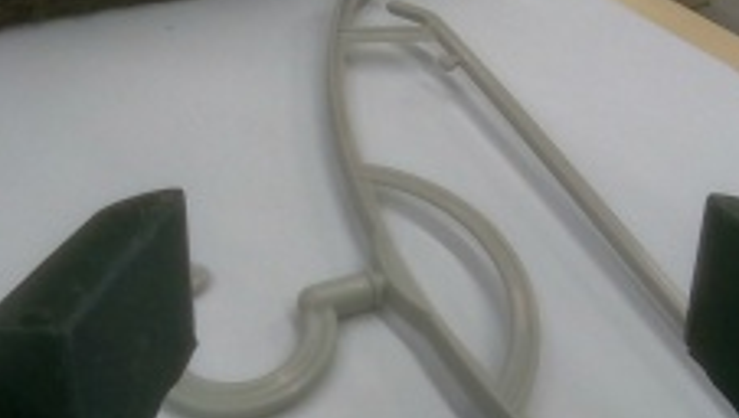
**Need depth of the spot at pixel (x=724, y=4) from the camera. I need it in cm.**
208.2 centimetres

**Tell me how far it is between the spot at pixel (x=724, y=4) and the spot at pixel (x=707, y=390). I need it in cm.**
217.4 centimetres

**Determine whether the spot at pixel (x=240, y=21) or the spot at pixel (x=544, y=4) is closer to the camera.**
The spot at pixel (x=240, y=21)

